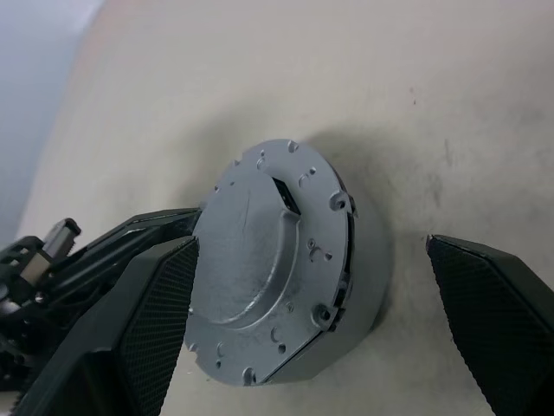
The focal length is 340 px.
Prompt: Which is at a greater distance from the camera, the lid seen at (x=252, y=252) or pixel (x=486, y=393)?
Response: the lid seen at (x=252, y=252)

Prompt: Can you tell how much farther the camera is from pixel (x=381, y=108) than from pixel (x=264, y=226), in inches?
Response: around 1.8 inches

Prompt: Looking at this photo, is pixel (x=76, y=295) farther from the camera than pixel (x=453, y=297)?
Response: yes

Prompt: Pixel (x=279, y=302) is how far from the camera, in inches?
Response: around 4.3 inches

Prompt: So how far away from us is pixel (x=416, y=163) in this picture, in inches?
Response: around 5.3 inches

